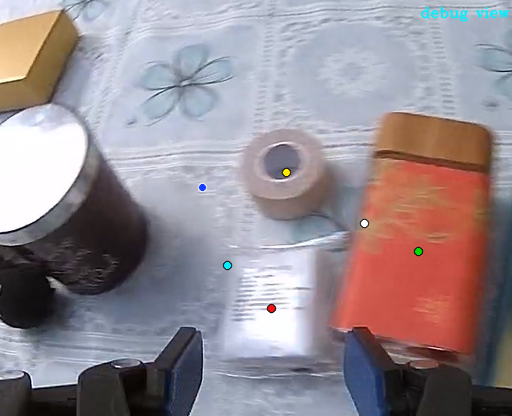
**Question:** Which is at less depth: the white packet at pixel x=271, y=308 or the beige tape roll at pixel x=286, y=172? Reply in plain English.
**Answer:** In the depth comparison of the white packet at pixel x=271, y=308 and the beige tape roll at pixel x=286, y=172, the closer one is the white packet.

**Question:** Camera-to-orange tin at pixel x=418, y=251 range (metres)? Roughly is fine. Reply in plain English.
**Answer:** The estimated depth of the orange tin at pixel x=418, y=251 from the camera is 0.22 m.

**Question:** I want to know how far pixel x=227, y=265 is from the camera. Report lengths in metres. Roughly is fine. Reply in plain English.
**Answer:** In camera coordinates, pixel x=227, y=265 has a depth of 0.31 m.

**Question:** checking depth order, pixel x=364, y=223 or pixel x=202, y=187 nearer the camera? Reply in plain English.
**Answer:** Looking at pixel x=364, y=223 and pixel x=202, y=187, the camera sits closer to pixel x=364, y=223.

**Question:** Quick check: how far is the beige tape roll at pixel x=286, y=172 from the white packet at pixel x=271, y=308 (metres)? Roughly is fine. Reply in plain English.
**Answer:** From the beige tape roll at pixel x=286, y=172 to the white packet at pixel x=271, y=308 it is 0.08 m.

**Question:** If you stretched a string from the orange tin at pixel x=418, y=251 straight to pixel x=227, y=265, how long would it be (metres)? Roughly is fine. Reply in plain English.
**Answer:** Between the orange tin at pixel x=418, y=251 and pixel x=227, y=265, the distance is 0.12 m.

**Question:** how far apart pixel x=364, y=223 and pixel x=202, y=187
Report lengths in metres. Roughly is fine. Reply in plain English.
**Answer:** The distance separating pixel x=364, y=223 and pixel x=202, y=187 is roughly 0.13 m.

